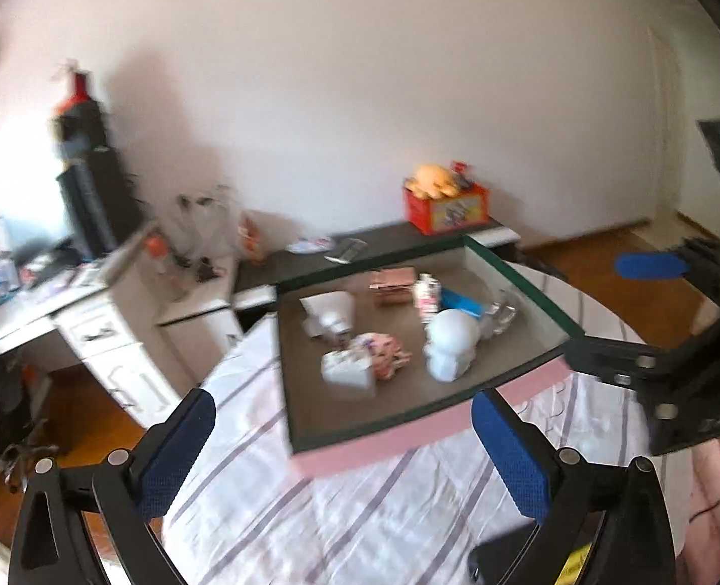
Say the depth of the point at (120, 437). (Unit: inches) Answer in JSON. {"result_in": 38.9}
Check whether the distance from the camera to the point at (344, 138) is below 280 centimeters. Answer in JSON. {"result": true}
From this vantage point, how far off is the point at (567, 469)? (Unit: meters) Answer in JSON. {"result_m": 0.057}
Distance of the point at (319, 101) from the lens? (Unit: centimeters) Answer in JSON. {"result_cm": 105.3}
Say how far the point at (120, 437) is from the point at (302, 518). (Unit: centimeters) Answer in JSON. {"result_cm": 140.5}
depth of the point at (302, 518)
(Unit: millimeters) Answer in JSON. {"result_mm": 190}
